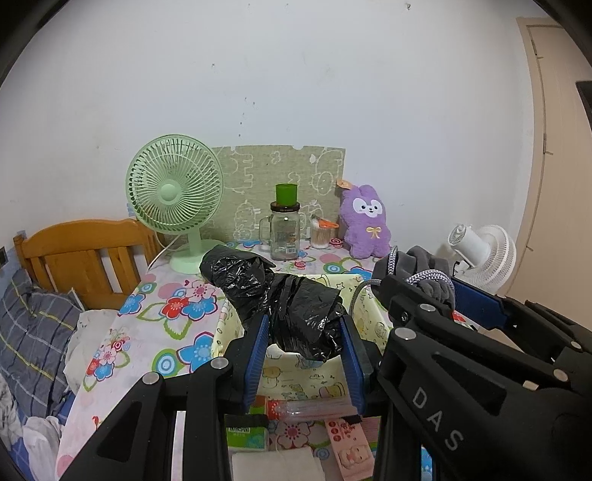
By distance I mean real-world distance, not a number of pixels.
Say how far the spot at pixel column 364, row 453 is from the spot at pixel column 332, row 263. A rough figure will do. About 45 centimeters.
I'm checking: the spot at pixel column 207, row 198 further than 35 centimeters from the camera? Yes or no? Yes
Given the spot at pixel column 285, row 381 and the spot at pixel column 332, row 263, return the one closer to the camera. I'd say the spot at pixel column 285, row 381.
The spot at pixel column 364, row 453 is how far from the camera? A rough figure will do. About 16 centimeters.
